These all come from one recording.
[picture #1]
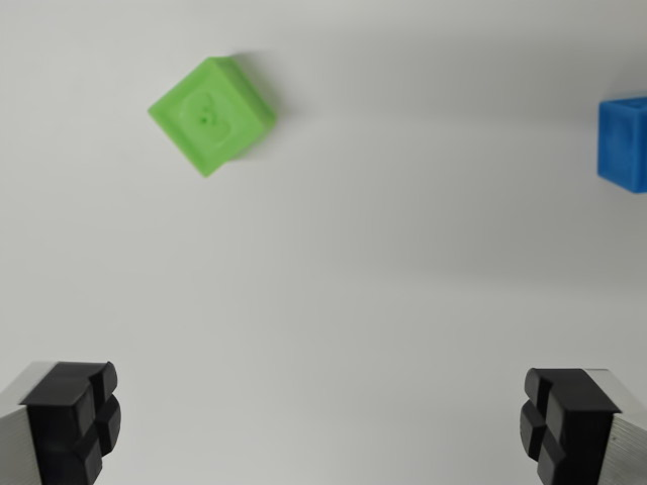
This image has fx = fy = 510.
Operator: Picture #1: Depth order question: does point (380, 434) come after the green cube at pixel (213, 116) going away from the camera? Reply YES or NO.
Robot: YES.
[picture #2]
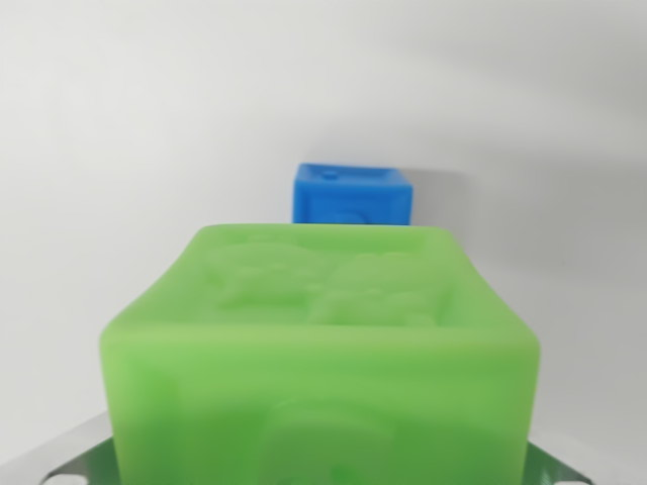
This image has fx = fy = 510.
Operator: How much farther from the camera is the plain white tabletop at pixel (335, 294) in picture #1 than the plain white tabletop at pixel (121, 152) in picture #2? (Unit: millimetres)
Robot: 151mm.
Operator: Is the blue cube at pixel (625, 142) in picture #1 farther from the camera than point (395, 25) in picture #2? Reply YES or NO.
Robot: YES.
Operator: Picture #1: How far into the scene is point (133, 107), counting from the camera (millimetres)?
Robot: ~380mm.
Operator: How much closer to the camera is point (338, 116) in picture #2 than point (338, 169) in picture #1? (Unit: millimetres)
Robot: 120mm.
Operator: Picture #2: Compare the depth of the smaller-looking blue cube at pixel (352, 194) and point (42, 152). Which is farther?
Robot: Point (42, 152).
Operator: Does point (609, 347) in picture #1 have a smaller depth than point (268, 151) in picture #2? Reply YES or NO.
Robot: NO.
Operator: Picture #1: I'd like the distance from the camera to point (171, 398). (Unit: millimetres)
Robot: ~466mm.
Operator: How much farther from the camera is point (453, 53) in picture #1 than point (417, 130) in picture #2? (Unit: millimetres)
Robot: 87mm.
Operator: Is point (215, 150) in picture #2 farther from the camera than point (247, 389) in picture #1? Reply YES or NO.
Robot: NO.
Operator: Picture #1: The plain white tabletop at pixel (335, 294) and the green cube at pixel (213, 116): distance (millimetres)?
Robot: ~174mm.
